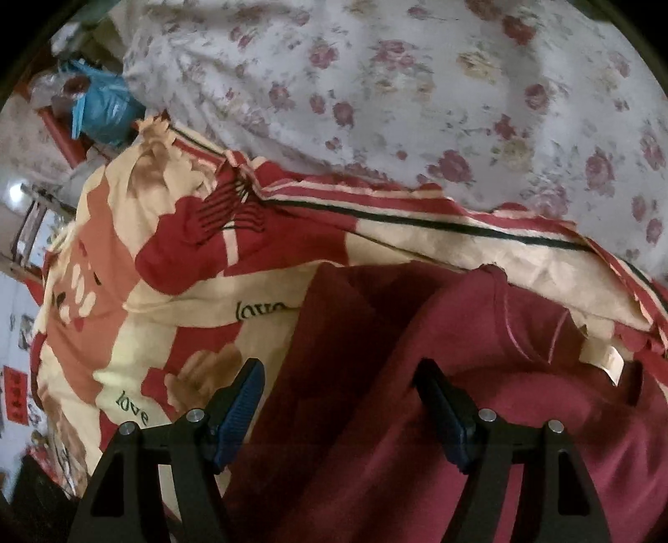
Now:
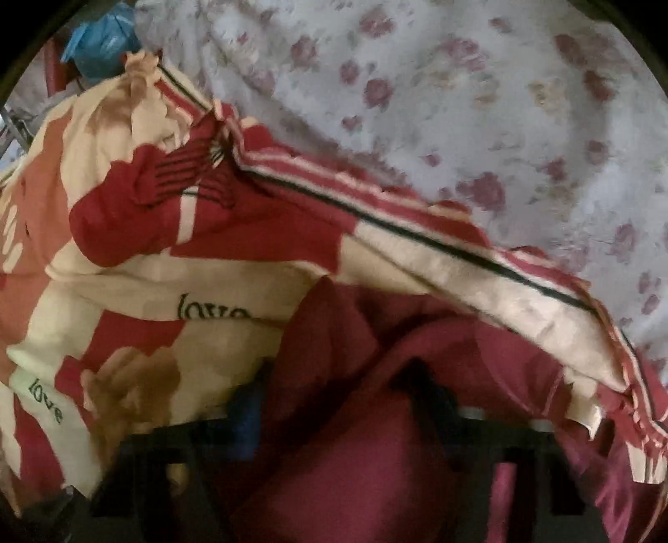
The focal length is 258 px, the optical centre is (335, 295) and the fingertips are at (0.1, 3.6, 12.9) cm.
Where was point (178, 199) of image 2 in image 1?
[221, 233]
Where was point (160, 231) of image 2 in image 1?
[212, 260]
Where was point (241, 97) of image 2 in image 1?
[247, 141]
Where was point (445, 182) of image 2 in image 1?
[417, 170]
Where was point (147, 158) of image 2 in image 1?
[188, 207]
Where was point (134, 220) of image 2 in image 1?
[189, 256]
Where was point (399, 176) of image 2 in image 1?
[381, 175]
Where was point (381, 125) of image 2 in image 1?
[355, 139]
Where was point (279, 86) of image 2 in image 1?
[272, 127]
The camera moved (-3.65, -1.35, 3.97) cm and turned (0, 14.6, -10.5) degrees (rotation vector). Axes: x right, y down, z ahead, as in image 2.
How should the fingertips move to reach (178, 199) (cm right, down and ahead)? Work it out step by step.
Match in image 1: (221, 233)
Lens distortion: too large to triangulate
Depth by eye ≈ 15.4 cm
Right of the camera ≈ -11.6 cm
Down from the camera ≈ -7.0 cm
Offset = (right, down, depth) − fingertips = (-11.6, -7.0, 15.4) − (0.1, 3.6, 12.9) = (-11.7, -10.6, 2.5) cm
Between the fingers? no
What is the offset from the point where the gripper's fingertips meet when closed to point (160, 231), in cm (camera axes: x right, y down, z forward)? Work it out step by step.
Match in image 1: (212, 260)
Lens distortion: too large to triangulate
Depth by eye ≈ 15.6 cm
Right of the camera ≈ -13.1 cm
Down from the camera ≈ -4.8 cm
Offset = (right, down, depth) − fingertips = (-13.1, -4.8, 15.6) − (0.1, 3.6, 12.9) = (-13.2, -8.4, 2.7) cm
Between the fingers? no
